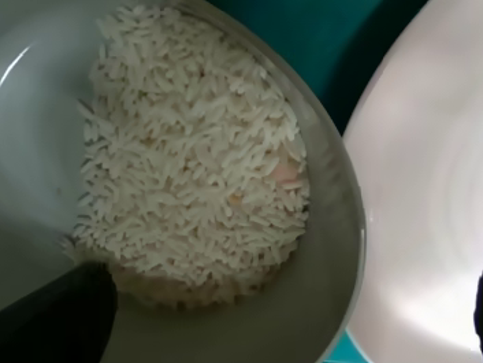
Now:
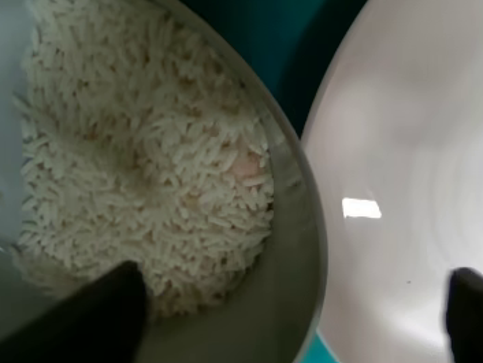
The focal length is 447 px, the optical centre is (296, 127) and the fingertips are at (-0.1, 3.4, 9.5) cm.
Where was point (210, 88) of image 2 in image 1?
[257, 101]
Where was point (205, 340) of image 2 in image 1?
[242, 327]
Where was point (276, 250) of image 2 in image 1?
[311, 247]
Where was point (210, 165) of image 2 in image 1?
[253, 169]
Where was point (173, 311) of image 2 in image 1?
[211, 301]
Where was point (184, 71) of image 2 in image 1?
[234, 86]
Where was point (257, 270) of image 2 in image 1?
[291, 265]
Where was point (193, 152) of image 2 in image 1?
[240, 158]
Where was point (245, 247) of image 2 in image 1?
[281, 243]
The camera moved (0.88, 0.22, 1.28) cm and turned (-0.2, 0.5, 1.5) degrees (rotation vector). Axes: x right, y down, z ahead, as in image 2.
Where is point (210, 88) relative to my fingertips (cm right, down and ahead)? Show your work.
Match in image 1: (257, 101)
Lens distortion: small
Corrected for the turn = (257, 101) rotated by (0.2, -0.5, -1.5) degrees = (252, 100)
Disparity in x = 252 - 210 = 42 px
Pixels from centre = 252 - 296 = -44 px
Depth = (focal length * move right - pixels from centre * move ahead) / disparity = (447 * 0.88 - (-44) * 1.28) / 42 = (393.36 - (-56.32)) / 42 = 449.68 / 42 = 10.7 cm
Right of the camera = (x - centre x) * depth / focal length = (210 - 296) * 10.7 / 447 = -2.1 cm
Down from the camera = (y - centre y) * depth / focal length = (88 - 127) * 10.7 / 447 = -0.9 cm
From the fingertips = (right, down, depth) - fingertips = (-2.1, -0.9, 10.7) - (-0.1, 3.4, 9.5) = (-2.0, -4.3, 1.2) cm
Between the fingers? no
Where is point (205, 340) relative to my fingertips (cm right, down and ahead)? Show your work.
Match in image 1: (242, 327)
Lens distortion: small
Corrected for the turn = (242, 327) rotated by (0.2, -0.5, -1.5) degrees = (243, 327)
Disparity in x = 243 - 205 = 38 px
Pixels from centre = 243 - 296 = -53 px
Depth = (focal length * move right - pixels from centre * move ahead) / disparity = (447 * 0.88 - (-53) * 1.28) / 38 = (393.36 - (-67.84)) / 38 = 461.2 / 38 = 12.1 cm
Right of the camera = (x - centre x) * depth / focal length = (205 - 296) * 12.1 / 447 = -2.5 cm
Down from the camera = (y - centre y) * depth / focal length = (340 - 127) * 12.1 / 447 = 5.8 cm
From the fingertips = (right, down, depth) - fingertips = (-2.5, 5.8, 12.1) - (-0.1, 3.4, 9.5) = (-2.4, 2.4, 2.6) cm
Between the fingers? no
